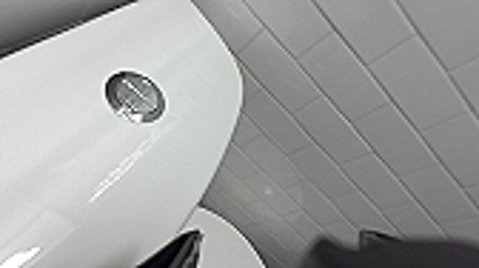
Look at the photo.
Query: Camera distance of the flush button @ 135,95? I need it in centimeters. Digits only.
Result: 25.3
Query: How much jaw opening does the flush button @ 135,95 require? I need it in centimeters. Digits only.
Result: 5.6
